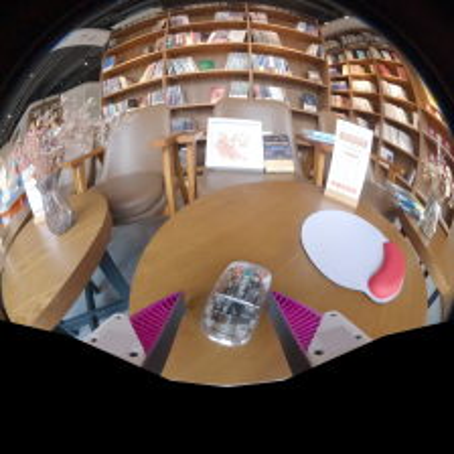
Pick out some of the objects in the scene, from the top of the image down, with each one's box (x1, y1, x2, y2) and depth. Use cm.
1. book: [211, 87, 225, 103]; 156.6 cm
2. book: [302, 93, 316, 111]; 147.7 cm
3. brown chair: [178, 97, 306, 201]; 85.6 cm
4. brown chair: [87, 103, 180, 225]; 87.2 cm
5. white picture board: [205, 118, 263, 172]; 84.8 cm
6. white sign stand: [324, 120, 373, 207]; 34.1 cm
7. book: [263, 134, 294, 172]; 84.5 cm

